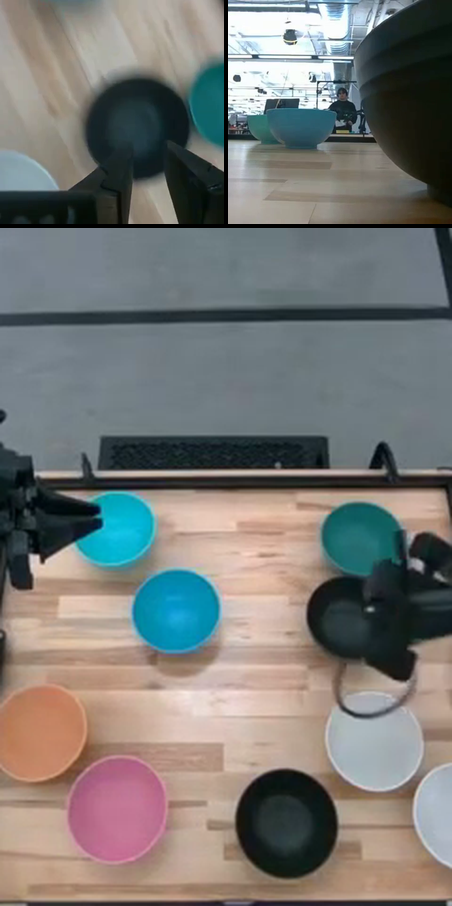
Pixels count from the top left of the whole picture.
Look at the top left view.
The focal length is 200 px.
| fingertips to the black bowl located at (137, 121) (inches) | 8.8 |
